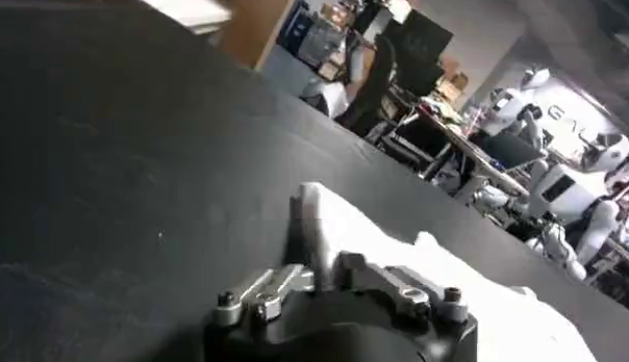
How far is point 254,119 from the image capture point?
0.402 metres

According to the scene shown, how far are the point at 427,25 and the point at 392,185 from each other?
6.885 ft

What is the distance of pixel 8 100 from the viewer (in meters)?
0.201

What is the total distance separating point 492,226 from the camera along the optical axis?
0.635 metres

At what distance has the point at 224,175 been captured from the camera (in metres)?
0.273

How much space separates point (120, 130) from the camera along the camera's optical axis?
0.786 ft

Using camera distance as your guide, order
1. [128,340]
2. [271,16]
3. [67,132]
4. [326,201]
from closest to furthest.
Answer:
[128,340]
[67,132]
[326,201]
[271,16]

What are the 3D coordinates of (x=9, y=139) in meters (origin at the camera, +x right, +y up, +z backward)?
(-0.162, 0.022, -0.180)

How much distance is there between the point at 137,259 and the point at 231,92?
0.301m

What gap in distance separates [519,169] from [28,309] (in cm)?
213.2

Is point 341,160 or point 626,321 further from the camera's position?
point 626,321

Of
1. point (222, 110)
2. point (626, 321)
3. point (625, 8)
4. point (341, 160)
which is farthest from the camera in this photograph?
point (625, 8)

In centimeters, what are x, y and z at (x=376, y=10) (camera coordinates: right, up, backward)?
(56.1, 153.9, -307.7)

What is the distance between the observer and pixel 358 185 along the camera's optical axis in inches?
16.56

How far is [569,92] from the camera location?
5.783 m

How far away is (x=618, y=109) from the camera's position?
561.5 cm

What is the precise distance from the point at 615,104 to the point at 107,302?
24.756 ft

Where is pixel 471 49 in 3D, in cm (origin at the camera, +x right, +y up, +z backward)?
(284.2, 238.9, -618.2)

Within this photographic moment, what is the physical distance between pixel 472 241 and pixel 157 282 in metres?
0.454

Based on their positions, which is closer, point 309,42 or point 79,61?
point 79,61

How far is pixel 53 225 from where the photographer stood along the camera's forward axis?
6.19 inches

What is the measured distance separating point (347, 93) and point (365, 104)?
7.546ft
